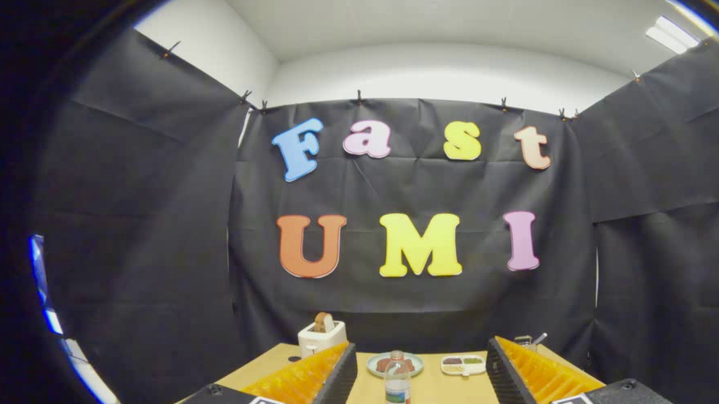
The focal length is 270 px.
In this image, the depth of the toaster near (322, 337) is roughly 0.728 meters.
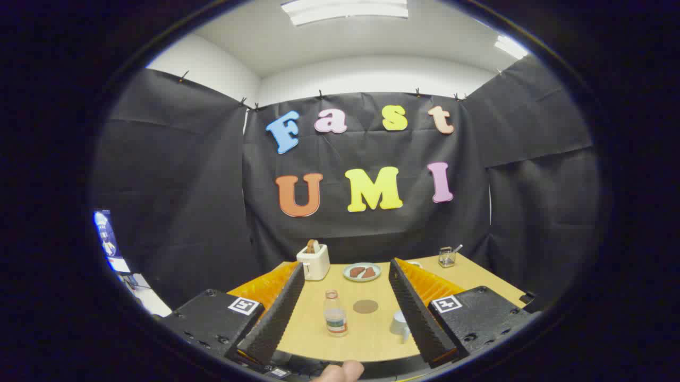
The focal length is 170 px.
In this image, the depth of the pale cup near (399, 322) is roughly 0.327 meters.
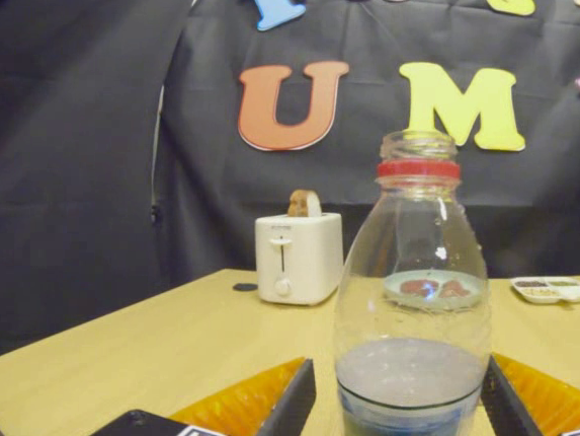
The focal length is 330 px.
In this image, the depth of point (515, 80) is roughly 0.718 meters.
